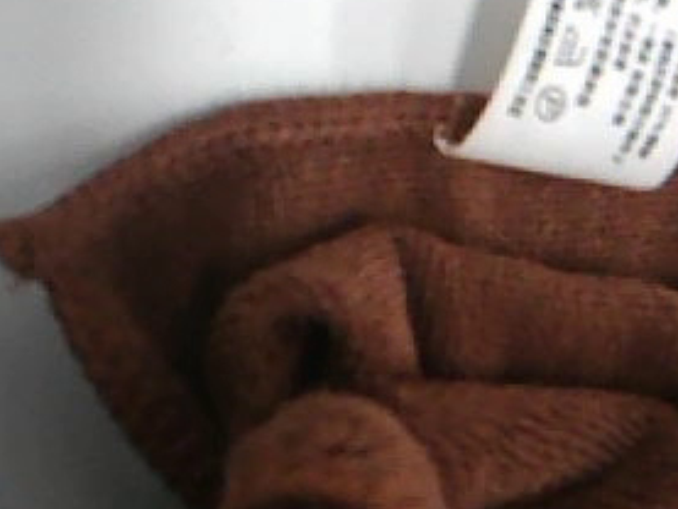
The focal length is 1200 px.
| distance camera to the spot at pixel (x=50, y=316) (centimetres) | 11.7 |
| the spot at pixel (x=419, y=121) / the tag at (x=586, y=28) distance (centimetres) | 1.9 |
| the spot at pixel (x=542, y=182) z distance from camera (centimetres) | 13.4 |
| viewer distance to the tag at (x=586, y=28) (centimetres) | 12.2 |
| depth to the spot at pixel (x=419, y=121) (centimetres) | 12.7 |
| distance camera to the spot at pixel (x=69, y=485) (centimetres) | 11.9 |
